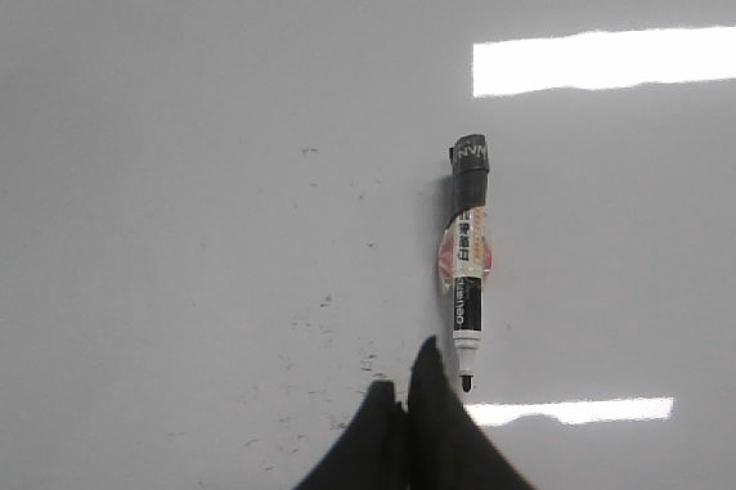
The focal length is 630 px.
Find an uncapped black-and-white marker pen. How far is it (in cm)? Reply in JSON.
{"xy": [467, 251], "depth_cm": 32.9}
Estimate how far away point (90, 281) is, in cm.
35.2
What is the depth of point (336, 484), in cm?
8.2
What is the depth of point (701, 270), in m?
0.351
